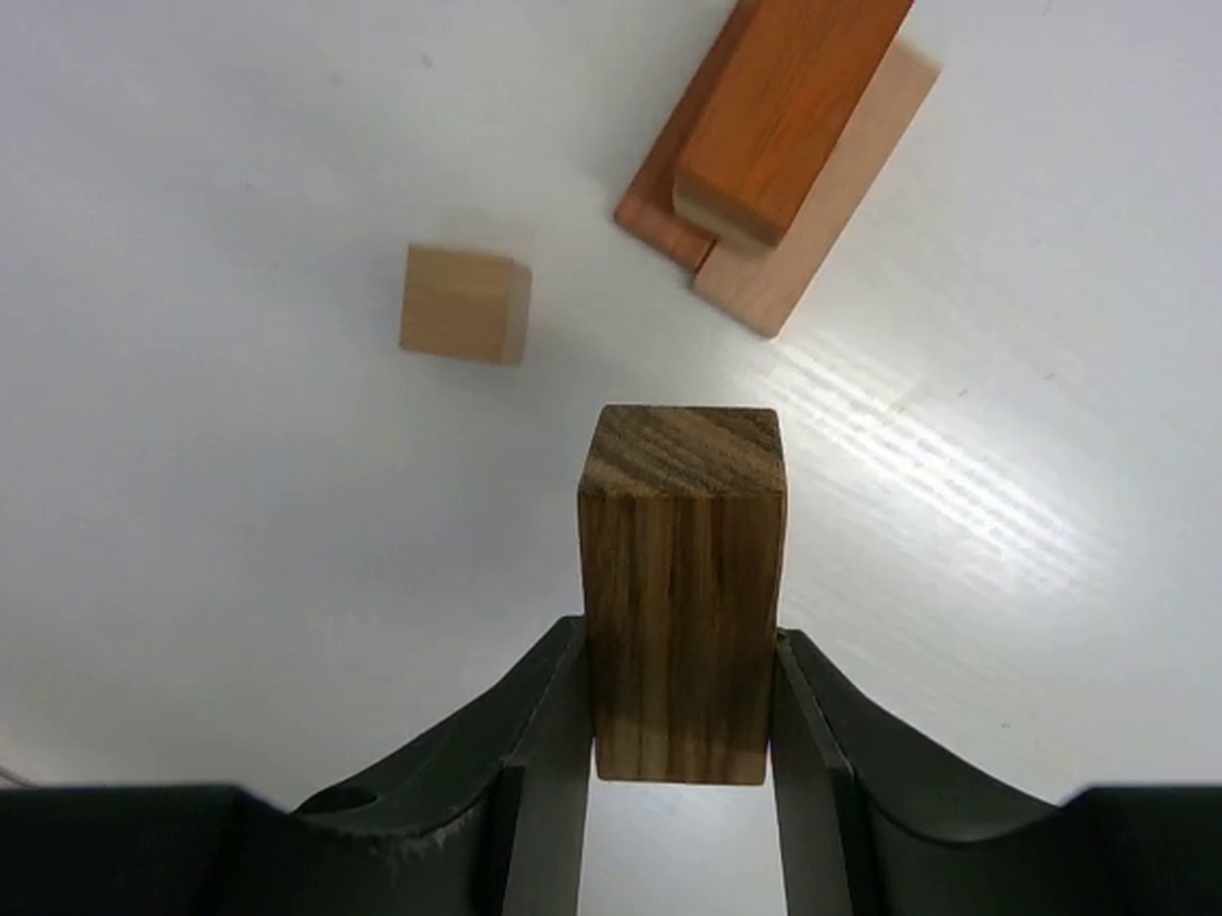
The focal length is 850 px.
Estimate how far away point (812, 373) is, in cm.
26.5
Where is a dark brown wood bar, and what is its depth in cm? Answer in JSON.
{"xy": [681, 589], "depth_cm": 12.4}
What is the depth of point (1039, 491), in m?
0.272
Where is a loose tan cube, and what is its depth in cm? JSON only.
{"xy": [465, 300], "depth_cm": 23.3}
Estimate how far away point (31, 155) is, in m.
0.254
